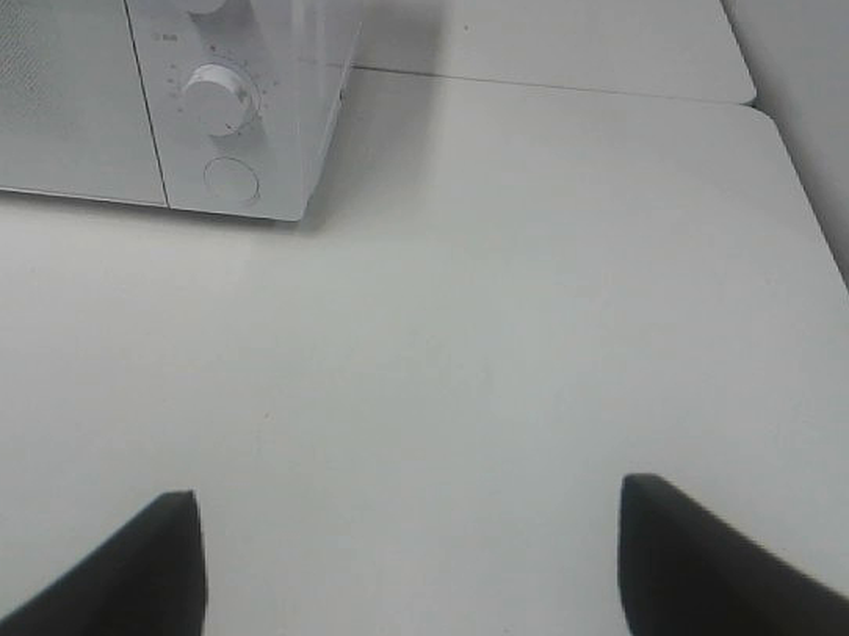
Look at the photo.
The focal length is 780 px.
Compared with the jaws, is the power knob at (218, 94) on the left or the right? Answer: Left, judging by the image.
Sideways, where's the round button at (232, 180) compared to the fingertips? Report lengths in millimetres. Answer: 102 millimetres left to line up with the round button at (232, 180).
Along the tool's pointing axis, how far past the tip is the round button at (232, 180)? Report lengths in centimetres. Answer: 41.7 centimetres ahead.
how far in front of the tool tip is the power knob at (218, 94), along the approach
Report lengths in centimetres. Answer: Approximately 36.7 centimetres.
